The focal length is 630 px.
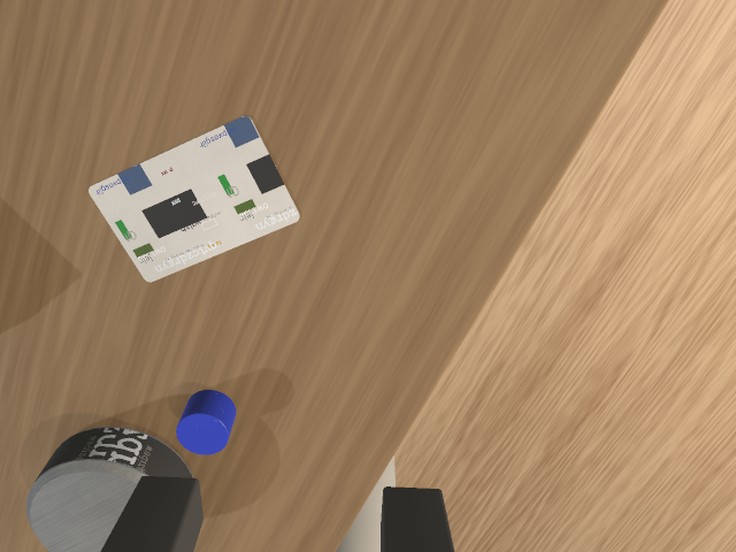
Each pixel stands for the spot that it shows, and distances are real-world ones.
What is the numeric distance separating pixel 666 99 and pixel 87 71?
94.6cm

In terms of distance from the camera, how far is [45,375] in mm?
339

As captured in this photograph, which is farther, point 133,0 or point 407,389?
point 407,389

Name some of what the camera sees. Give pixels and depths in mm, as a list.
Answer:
- card (196,200): 296 mm
- cylinder (206,422): 326 mm
- can (94,485): 326 mm

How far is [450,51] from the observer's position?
26.8cm

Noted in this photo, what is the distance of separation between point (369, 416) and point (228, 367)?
8.2 centimetres

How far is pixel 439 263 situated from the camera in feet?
1.016

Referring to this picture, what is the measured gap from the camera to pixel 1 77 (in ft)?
0.895

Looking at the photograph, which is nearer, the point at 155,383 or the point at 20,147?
the point at 20,147

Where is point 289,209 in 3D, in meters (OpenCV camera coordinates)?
(-0.037, -0.031, 0.297)

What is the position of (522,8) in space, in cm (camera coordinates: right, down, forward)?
(6.3, -11.0, 26.0)

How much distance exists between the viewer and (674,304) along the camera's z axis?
1.145 m

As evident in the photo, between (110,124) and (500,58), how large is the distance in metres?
0.173

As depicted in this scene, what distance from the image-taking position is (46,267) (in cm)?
31.2

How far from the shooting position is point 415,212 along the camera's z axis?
0.298m

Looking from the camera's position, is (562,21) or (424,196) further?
(424,196)

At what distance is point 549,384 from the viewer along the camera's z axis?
4.007 ft

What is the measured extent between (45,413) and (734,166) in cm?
106.6
